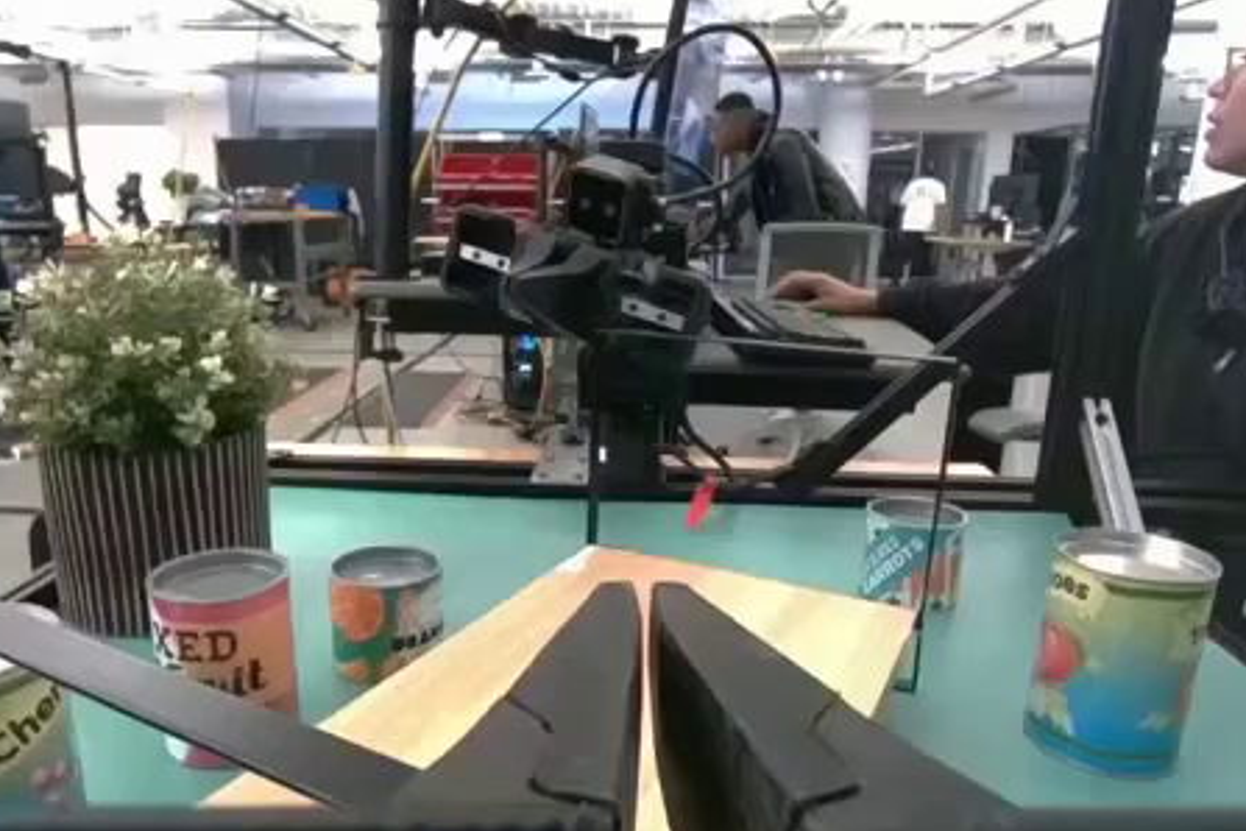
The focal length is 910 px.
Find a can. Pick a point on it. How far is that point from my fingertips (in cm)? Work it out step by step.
Where the fingertips would meet: pixel (646, 622), depth ≈ 11.0 cm
Can: pixel (1133, 581), depth ≈ 39.0 cm
Ahead = object depth − fingertip depth = 39.0 − 11.0 = 28.0 cm
Right of the fingertips ≈ 23.8 cm
Down from the fingertips ≈ 3.2 cm
Distance = √(ahead² + right² + down²) = √(28.0² + 23.8² + 3.2²) = 36.9 cm
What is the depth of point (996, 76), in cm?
391.4
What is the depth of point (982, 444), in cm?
85.6
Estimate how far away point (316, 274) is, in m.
5.11
